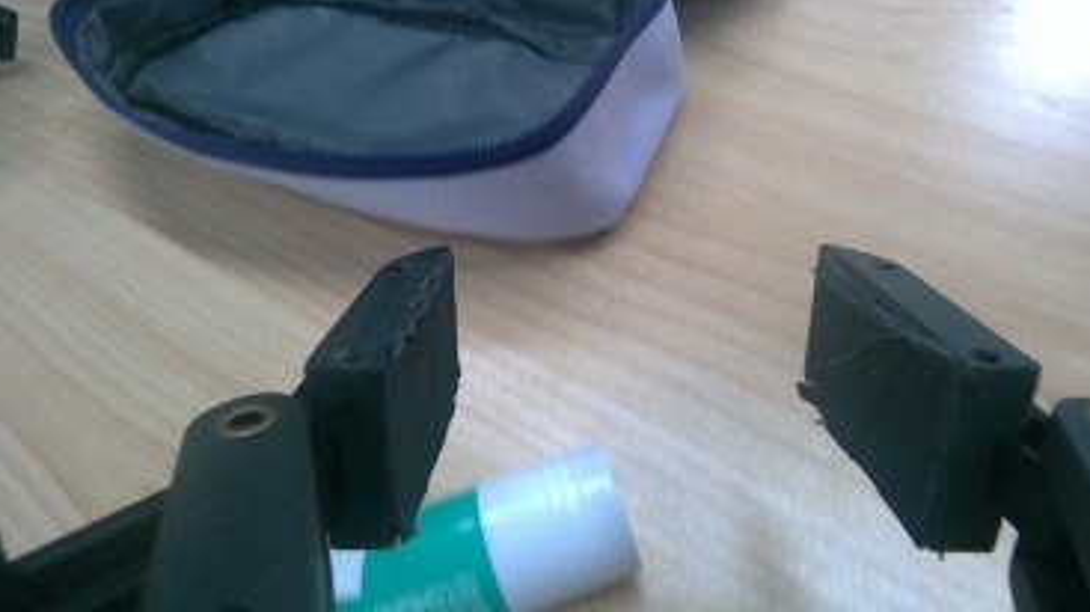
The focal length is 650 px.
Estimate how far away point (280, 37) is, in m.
0.268
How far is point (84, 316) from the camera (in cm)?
19.6
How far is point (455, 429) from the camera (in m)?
0.158
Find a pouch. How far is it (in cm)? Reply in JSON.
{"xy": [414, 60], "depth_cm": 24.7}
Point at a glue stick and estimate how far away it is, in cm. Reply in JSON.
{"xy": [524, 545], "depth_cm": 11.8}
